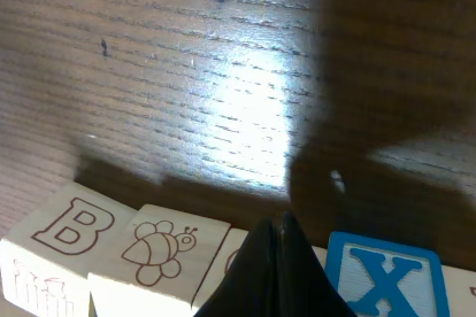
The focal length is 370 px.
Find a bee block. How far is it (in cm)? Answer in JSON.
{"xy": [146, 277], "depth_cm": 10.0}
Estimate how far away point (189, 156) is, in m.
0.109
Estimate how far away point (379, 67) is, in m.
0.083
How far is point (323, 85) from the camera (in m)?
0.089
